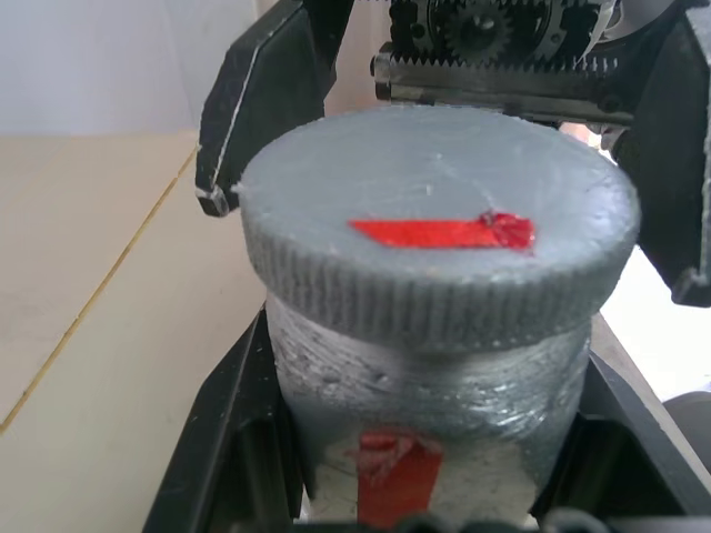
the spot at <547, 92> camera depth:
0.102 m
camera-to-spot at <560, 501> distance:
0.064 m
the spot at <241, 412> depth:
0.059 m
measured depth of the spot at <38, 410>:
0.259 m
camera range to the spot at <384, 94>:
0.116 m
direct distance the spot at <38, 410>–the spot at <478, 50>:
0.303 m
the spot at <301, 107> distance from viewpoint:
0.090 m
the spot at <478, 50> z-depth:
0.103 m
